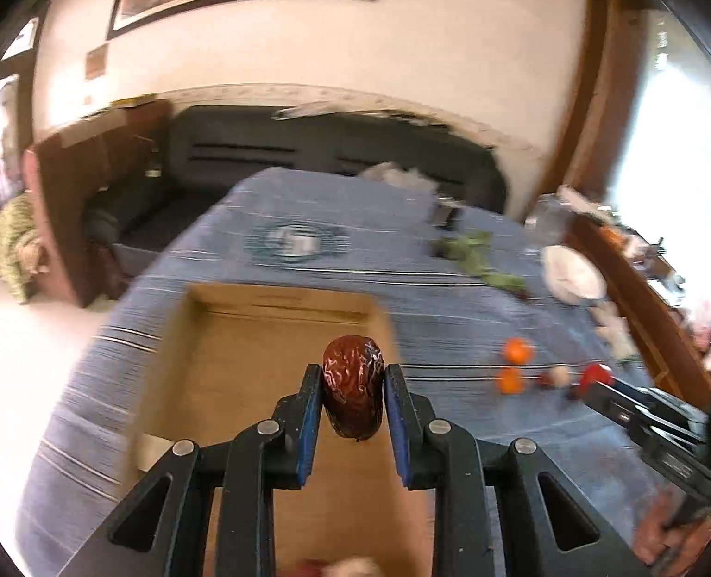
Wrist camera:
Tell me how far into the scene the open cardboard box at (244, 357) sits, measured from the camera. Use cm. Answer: 25.0 centimetres
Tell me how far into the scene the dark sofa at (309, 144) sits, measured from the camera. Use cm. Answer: 122.1 centimetres
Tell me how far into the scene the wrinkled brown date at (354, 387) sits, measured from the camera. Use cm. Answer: 10.4 centimetres
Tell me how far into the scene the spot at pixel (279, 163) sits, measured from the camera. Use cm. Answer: 124.4 centimetres
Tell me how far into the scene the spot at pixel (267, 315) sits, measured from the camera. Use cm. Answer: 29.2 centimetres
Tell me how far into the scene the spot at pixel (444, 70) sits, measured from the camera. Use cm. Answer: 114.4 centimetres
